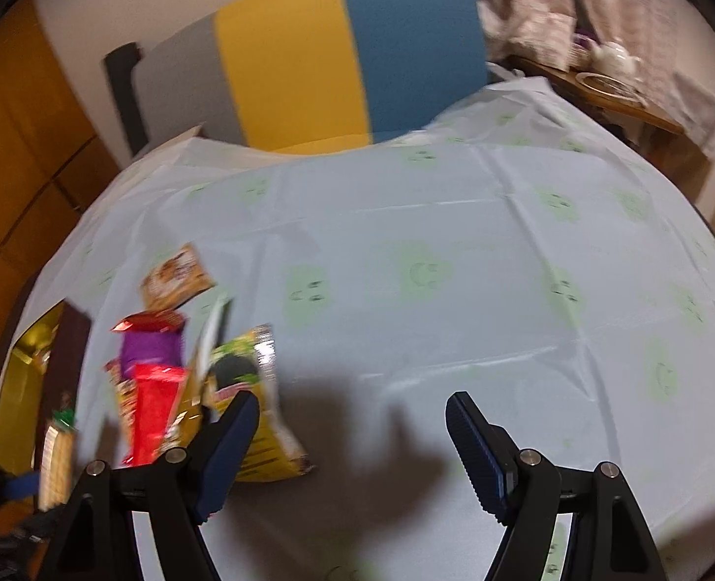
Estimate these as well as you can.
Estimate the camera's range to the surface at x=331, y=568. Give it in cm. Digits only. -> 12.3
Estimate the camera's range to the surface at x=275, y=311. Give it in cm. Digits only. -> 24.6
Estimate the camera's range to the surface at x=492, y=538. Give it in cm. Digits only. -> 12.0
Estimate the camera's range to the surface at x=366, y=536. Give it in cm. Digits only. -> 13.5
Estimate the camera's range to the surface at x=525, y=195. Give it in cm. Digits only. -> 28.4
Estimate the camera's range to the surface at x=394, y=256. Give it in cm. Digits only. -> 26.1
